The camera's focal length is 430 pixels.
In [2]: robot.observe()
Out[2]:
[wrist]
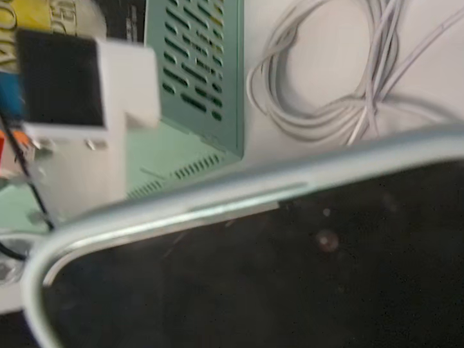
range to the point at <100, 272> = 7cm.
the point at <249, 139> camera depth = 40cm.
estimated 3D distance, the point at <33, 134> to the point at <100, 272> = 14cm.
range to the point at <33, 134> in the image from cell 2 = 20cm.
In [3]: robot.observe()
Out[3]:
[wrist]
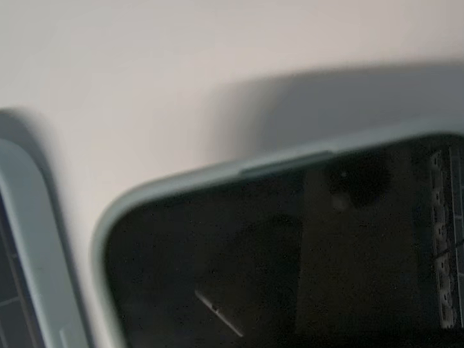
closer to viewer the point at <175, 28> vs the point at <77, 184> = The point at <175, 28>.
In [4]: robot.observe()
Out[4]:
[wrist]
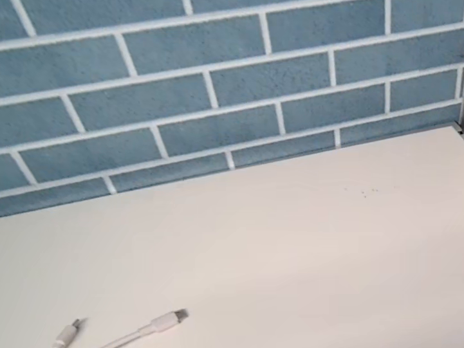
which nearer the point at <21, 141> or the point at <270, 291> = The point at <270, 291>.
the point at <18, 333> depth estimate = 37cm.
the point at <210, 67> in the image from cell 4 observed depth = 48cm.
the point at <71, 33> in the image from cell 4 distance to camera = 46cm.
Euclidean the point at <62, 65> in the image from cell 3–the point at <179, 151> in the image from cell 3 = 4cm.
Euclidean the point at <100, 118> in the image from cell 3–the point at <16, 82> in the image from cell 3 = 3cm.
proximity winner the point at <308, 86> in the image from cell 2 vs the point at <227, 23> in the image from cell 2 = The point at <308, 86> in the image from cell 2.
